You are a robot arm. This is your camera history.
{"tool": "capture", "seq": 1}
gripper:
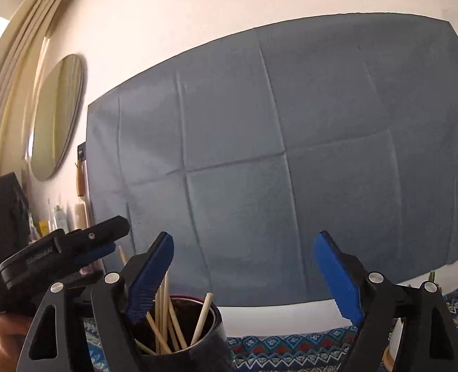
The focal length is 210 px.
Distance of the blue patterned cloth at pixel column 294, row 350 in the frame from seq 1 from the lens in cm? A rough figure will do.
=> The camera is 25 centimetres from the blue patterned cloth at pixel column 294, row 350 in the frame from seq 1.
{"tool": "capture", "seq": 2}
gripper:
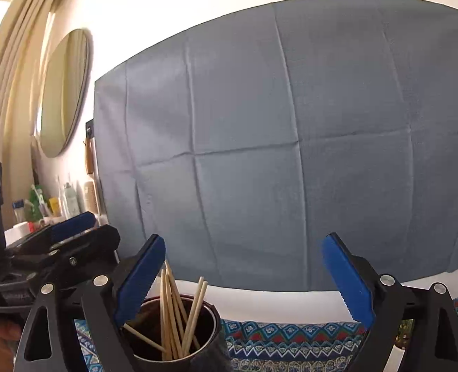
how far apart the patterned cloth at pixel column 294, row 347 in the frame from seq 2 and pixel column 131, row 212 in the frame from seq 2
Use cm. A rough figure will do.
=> Approximately 50 centimetres.
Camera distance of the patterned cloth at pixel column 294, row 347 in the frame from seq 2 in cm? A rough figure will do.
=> The depth is 26 centimetres.
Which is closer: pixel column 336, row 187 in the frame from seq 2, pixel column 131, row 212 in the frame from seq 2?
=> Pixel column 336, row 187 in the frame from seq 2 is closer to the camera.
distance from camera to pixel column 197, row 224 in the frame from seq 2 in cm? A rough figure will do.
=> It's 46 centimetres away.
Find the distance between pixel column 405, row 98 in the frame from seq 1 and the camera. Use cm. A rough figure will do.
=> Approximately 29 centimetres.
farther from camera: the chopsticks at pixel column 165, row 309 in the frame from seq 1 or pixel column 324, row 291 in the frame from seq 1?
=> Pixel column 324, row 291 in the frame from seq 1, it's more distant.
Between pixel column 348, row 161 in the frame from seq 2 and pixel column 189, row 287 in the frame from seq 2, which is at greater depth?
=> Pixel column 189, row 287 in the frame from seq 2 is the farther one.
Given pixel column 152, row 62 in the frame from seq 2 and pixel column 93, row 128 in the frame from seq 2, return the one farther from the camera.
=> Pixel column 93, row 128 in the frame from seq 2 is the more distant one.
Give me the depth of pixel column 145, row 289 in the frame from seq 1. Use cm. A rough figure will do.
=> Depth: 8 centimetres.
